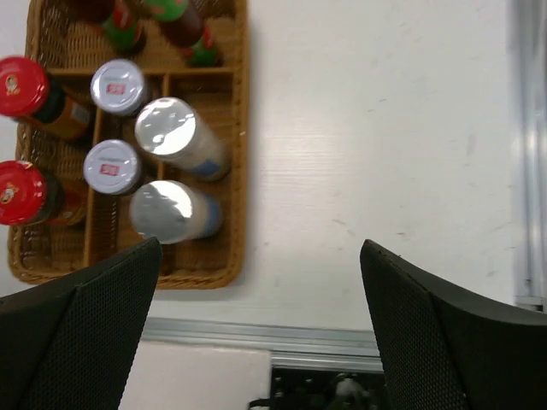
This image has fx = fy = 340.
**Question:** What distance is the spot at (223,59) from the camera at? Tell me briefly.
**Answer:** Around 18.5 inches.

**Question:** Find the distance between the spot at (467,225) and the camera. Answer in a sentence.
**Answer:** I'd estimate 17.4 inches.

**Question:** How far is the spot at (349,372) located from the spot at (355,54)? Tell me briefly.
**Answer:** Straight line: 17.0 inches.

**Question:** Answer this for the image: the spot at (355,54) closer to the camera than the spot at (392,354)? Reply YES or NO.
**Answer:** NO

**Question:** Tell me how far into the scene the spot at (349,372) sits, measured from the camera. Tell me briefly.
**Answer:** Depth: 16.6 inches.

